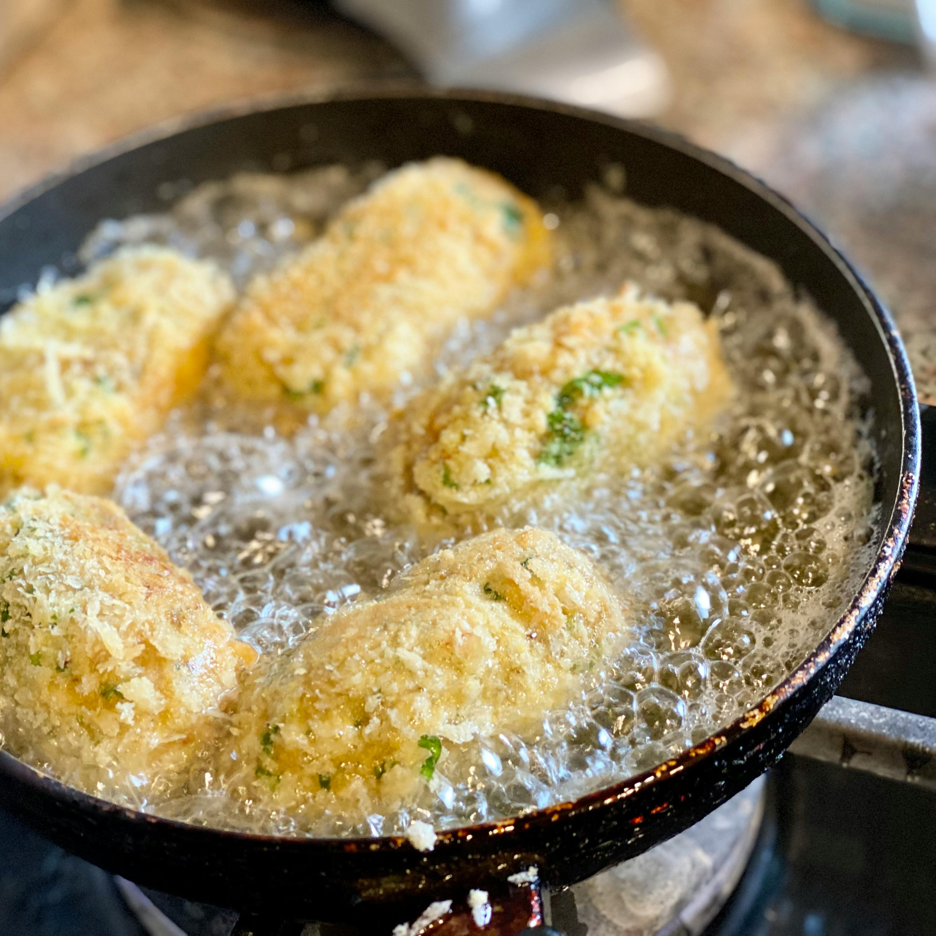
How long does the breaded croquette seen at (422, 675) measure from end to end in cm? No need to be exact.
Around 9 centimeters, longest side.
